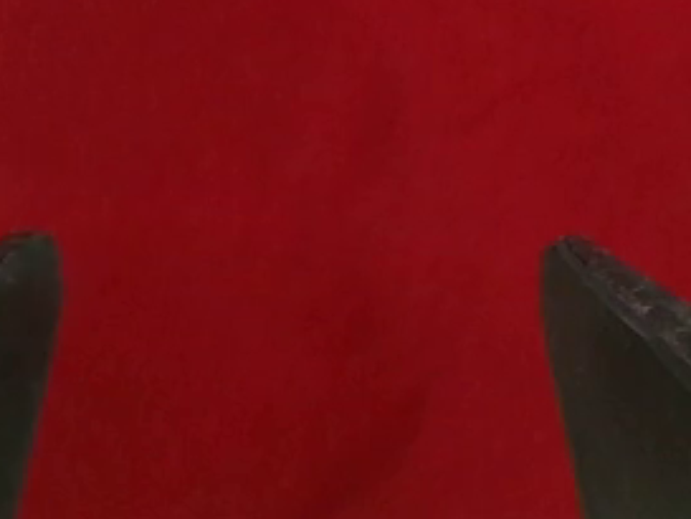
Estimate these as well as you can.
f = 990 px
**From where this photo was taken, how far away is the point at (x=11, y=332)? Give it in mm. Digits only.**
133

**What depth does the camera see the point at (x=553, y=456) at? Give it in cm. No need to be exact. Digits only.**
30

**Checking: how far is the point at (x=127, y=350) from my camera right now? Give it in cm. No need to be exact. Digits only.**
26

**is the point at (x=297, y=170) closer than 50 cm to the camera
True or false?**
True.

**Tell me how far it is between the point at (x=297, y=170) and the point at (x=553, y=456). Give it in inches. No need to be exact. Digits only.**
4

